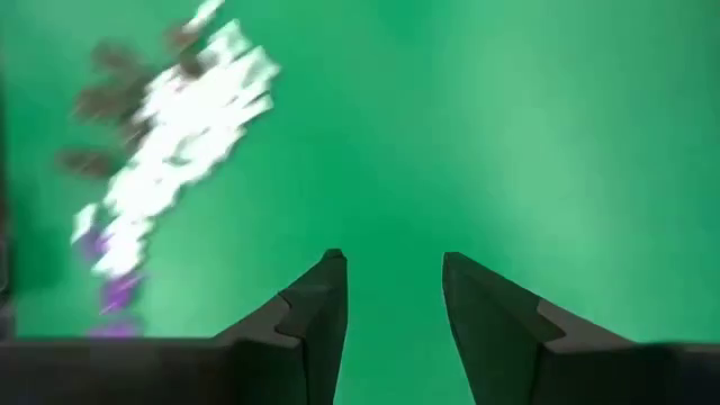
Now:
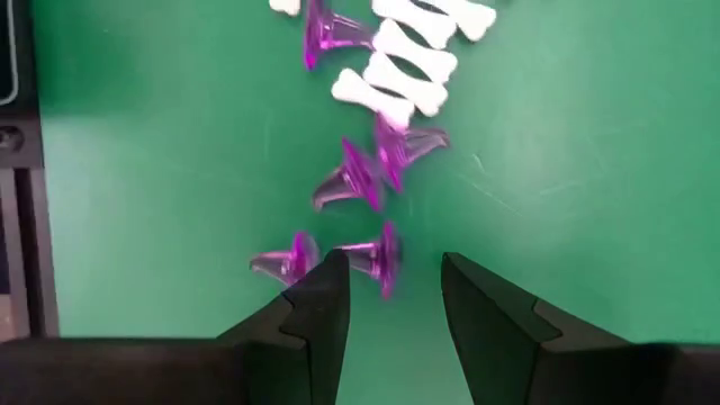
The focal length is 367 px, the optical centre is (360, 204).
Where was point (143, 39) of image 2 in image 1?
[50, 258]
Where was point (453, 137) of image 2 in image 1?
[149, 275]
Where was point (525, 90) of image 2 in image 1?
[171, 250]
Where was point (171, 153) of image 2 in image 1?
[60, 301]
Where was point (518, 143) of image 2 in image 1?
[172, 272]
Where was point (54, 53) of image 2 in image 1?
[23, 269]
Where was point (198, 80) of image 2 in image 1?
[67, 270]
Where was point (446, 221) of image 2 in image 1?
[151, 311]
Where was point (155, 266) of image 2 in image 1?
hidden
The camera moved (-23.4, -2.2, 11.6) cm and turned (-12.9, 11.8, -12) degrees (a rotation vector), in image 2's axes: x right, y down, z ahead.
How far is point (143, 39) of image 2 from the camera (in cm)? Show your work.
In image 1: (50, 258)
Lens distortion: small
Corrected for the turn = (50, 258) rotated by (12.9, -11.8, 12) degrees = (-112, 86)
Shift in x = -112 − 143 = -255 px
Pixels from centre = -112 − 360 = -472 px
Depth = (focal length × move right − pixels from centre × move ahead) / shift = (367 × (-23.4) − (-472) × 11.6) / (-255) = (-8587.8 − (-5475.2)) / (-255) = -3112.6 / (-255) = 12.2 cm
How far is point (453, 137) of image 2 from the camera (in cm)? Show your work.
In image 1: (149, 275)
Lens distortion: small
Corrected for the turn = (149, 275) rotated by (12.9, -11.8, 12) degrees = (32, 135)
Shift in x = 32 − 453 = -421 px
Pixels from centre = 32 − 360 = -328 px
Depth = (focal length × move right − pixels from centre × move ahead) / shift = (367 × (-23.4) − (-328) × 11.6) / (-421) = (-8587.8 − (-3804.8)) / (-421) = -4783 / (-421) = 11.4 cm
